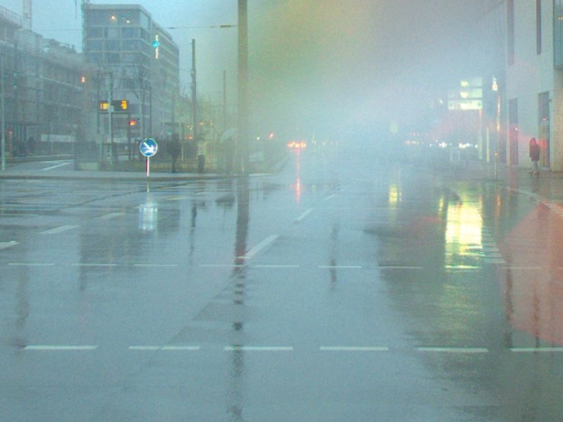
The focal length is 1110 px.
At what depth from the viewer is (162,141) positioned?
39746 mm

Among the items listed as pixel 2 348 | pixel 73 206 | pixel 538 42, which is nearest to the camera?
pixel 2 348

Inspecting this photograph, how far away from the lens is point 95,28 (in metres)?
39.0

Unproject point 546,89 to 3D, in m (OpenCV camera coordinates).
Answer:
(12.56, -5.46, 51.67)

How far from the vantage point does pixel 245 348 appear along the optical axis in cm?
813

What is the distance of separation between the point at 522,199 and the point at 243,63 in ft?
63.2

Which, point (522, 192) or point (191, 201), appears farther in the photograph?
point (522, 192)

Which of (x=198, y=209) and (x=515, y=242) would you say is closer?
(x=198, y=209)

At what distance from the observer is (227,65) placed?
39.6m

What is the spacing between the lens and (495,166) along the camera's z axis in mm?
56103

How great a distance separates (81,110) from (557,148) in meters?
22.4

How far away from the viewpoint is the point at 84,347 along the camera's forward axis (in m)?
8.05

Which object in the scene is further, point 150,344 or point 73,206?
point 73,206

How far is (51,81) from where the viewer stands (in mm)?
39072

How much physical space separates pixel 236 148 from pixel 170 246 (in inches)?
360

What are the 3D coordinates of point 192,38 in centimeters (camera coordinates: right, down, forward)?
(-316, -582, 3944)

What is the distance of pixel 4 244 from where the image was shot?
15206 mm

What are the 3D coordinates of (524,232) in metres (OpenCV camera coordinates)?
(12.33, 1.08, 55.79)

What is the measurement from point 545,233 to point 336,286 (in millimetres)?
46239

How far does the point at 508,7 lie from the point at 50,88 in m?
30.7

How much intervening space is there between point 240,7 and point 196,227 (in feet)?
33.7

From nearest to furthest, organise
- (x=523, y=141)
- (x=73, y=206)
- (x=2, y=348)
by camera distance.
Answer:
(x=2, y=348) < (x=73, y=206) < (x=523, y=141)

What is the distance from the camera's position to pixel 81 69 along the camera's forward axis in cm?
3917
